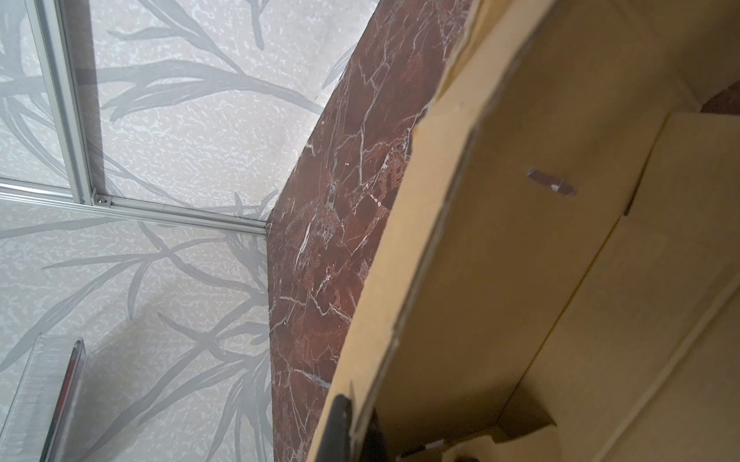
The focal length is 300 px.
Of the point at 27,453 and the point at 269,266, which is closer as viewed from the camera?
the point at 27,453

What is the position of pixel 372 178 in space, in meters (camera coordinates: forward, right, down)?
(0.387, 0.001, -0.063)

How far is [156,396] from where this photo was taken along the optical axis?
548mm

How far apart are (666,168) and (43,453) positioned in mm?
702

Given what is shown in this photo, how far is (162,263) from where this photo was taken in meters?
0.664

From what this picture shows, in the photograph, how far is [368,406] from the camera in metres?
0.072

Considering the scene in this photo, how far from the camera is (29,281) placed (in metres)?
0.518

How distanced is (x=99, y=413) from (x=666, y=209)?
0.783 meters

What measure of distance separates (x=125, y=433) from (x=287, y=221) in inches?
18.43

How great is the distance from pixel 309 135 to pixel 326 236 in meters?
0.263

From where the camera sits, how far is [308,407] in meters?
0.447

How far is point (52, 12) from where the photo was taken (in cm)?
35.9

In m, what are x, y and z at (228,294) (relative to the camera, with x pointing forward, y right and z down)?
(0.716, -0.356, 0.148)

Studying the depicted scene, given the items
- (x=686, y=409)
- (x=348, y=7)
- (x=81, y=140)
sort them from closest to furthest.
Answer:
(x=686, y=409)
(x=348, y=7)
(x=81, y=140)

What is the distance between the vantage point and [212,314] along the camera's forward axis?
2.210 ft

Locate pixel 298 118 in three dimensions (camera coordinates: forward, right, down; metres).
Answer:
(0.598, -0.147, -0.212)

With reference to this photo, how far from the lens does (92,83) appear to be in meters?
0.456

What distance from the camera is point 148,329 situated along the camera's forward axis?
59.0 centimetres

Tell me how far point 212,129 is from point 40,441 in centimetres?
53.1

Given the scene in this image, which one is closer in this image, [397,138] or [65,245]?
[397,138]

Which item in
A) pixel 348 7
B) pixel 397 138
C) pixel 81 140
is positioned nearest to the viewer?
pixel 397 138

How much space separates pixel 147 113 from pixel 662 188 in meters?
0.681

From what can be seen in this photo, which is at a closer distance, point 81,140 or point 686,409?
point 686,409
